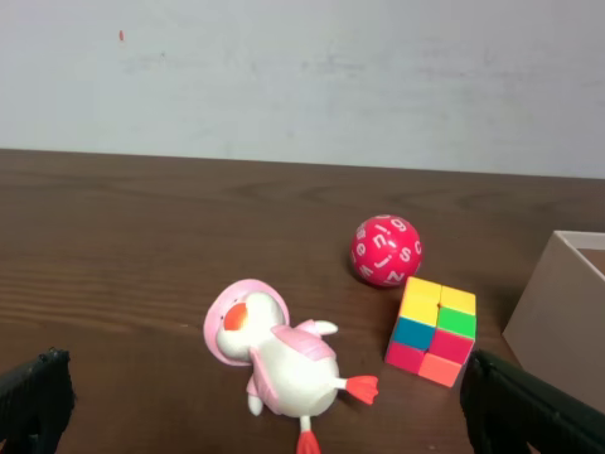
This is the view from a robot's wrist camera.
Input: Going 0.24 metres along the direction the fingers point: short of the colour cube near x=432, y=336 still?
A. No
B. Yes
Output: A. No
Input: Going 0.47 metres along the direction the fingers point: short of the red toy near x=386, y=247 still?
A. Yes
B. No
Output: B. No
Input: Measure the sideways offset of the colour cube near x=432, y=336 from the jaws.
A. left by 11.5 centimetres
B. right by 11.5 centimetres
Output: B. right by 11.5 centimetres
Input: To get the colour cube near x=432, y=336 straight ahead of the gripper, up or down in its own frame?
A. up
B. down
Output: B. down
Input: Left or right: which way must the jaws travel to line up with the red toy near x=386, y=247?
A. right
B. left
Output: A. right
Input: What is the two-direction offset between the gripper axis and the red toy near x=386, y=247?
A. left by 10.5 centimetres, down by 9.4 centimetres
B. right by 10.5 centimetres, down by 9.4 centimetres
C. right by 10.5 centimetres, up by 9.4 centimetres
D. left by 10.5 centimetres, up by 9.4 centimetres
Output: B. right by 10.5 centimetres, down by 9.4 centimetres
